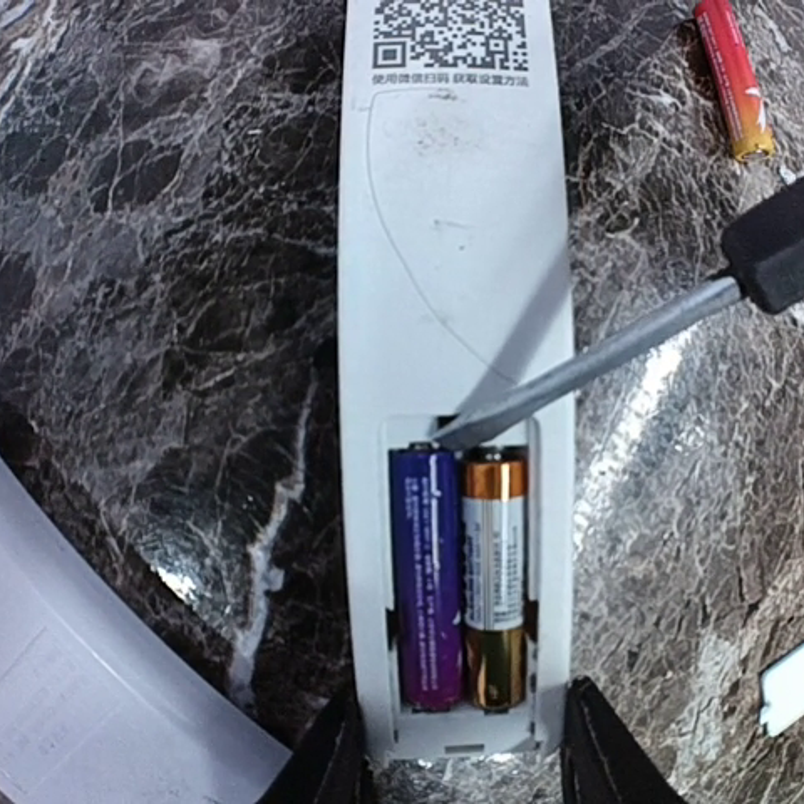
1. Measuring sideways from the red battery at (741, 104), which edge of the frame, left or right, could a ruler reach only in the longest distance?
left
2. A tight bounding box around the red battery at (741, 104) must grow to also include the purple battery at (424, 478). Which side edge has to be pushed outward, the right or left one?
left
